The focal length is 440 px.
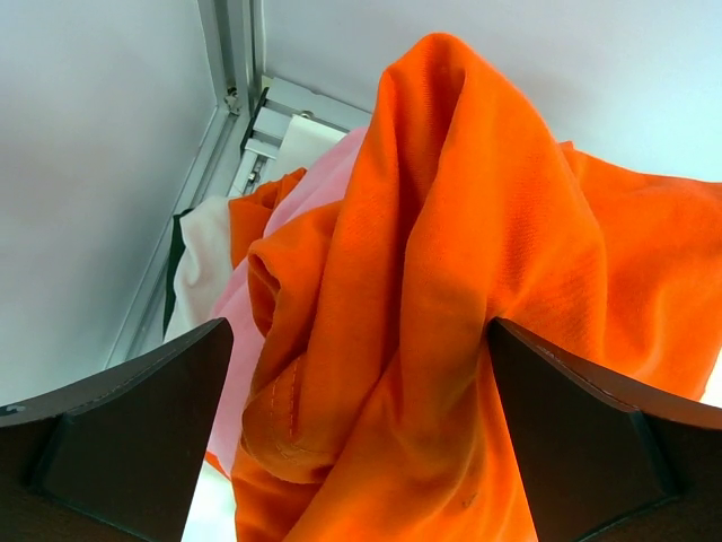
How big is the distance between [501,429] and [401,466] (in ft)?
0.140

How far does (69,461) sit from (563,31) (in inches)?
11.69

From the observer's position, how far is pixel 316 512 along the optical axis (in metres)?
0.131

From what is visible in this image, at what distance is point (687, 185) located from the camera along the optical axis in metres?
0.171

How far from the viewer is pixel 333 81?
356 millimetres

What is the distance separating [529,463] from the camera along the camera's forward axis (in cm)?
11.6

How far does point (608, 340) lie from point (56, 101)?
0.737ft

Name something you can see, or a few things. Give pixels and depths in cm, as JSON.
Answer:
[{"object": "orange t-shirt", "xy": [451, 250], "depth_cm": 11.6}, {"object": "pink t-shirt", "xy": [322, 186], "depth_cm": 23.3}]

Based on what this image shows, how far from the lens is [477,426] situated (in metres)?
0.140

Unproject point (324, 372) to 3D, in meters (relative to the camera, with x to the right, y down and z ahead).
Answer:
(-0.011, 0.026, 0.124)

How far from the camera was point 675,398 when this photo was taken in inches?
3.28

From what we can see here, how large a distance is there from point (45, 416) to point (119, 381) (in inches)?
0.88

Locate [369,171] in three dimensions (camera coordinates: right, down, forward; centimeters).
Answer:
(0.2, -3.0, 12.3)

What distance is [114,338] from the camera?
0.322 meters

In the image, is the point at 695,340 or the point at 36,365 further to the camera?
the point at 36,365

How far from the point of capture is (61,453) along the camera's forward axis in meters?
0.068

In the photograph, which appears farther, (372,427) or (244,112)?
(244,112)
